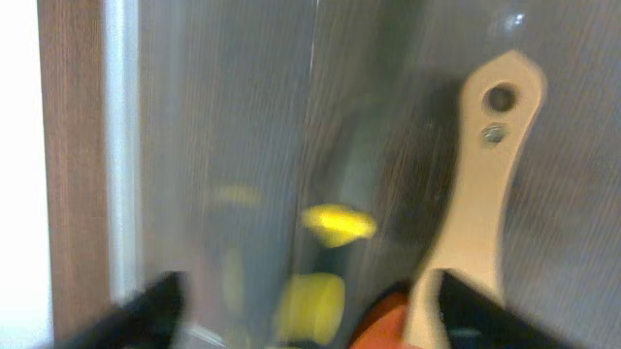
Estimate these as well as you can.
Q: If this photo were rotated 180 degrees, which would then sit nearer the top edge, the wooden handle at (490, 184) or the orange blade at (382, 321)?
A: The orange blade.
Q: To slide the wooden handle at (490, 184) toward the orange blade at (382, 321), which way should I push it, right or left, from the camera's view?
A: Left.
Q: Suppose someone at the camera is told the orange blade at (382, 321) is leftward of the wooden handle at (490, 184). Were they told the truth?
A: Yes.
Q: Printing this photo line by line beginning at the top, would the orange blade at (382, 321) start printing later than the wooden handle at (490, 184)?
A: Yes.
